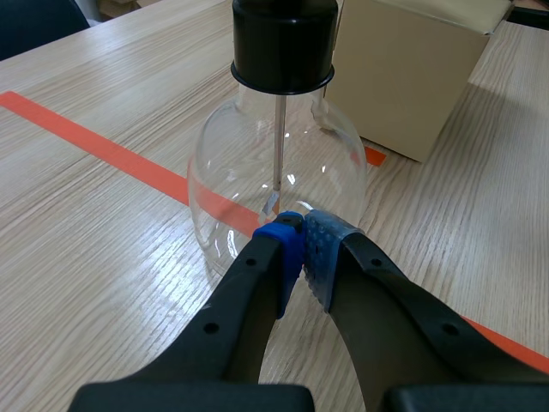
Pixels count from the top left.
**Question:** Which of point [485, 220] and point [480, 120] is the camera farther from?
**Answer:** point [480, 120]

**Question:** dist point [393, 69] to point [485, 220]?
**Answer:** about 12.5 centimetres

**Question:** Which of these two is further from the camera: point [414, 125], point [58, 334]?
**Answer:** point [414, 125]

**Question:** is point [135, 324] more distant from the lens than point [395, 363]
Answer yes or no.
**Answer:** yes

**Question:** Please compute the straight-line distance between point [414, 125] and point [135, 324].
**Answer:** about 23.0 centimetres

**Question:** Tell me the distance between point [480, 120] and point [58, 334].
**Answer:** about 37.1 centimetres

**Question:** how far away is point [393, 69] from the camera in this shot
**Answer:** about 23.6 centimetres

